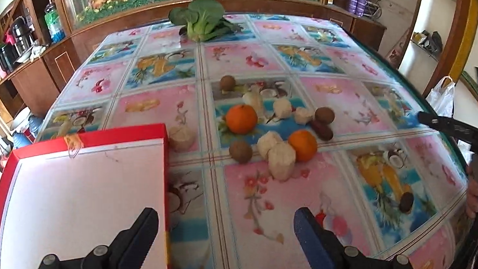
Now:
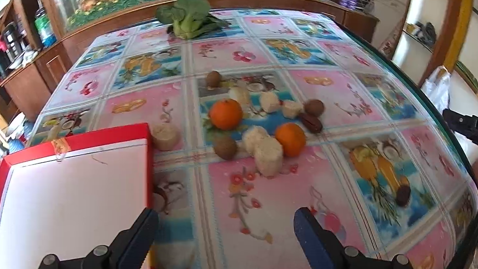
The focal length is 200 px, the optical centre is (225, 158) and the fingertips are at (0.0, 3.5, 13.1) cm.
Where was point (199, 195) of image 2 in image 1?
[214, 196]
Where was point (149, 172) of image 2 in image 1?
[166, 172]
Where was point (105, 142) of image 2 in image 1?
[120, 140]
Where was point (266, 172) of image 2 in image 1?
[279, 176]
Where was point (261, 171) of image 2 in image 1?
[274, 175]
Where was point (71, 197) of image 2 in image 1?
[84, 193]
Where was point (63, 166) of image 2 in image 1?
[75, 162]
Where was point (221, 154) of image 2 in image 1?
[237, 157]
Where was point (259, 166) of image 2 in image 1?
[273, 170]
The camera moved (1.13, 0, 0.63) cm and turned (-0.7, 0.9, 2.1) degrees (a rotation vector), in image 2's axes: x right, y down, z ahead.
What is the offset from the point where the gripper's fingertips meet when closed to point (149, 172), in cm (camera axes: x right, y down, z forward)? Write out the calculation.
Same point in image 1: (166, 172)
Lens distortion: too large to triangulate
Estimated depth: about 16.3 cm
Right of the camera: about -6.5 cm
Down from the camera: about 1.3 cm
Offset = (right, down, depth) - fingertips = (-6.5, 1.3, 16.3) - (0.0, 3.5, 13.1) = (-6.5, -2.2, 3.2) cm
Between the fingers? no
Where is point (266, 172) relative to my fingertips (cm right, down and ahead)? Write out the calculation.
Same point in image 1: (279, 176)
Lens distortion: too large to triangulate
Estimated depth: about 16.9 cm
Right of the camera = (x - centre x) * depth / focal length = (266 - 225) * 16.9 / 200 = 3.5 cm
Down from the camera = (y - centre y) * depth / focal length = (172 - 158) * 16.9 / 200 = 1.2 cm
Offset = (right, down, depth) - fingertips = (3.5, 1.2, 16.9) - (0.0, 3.5, 13.1) = (3.5, -2.3, 3.8) cm
Between the fingers? no
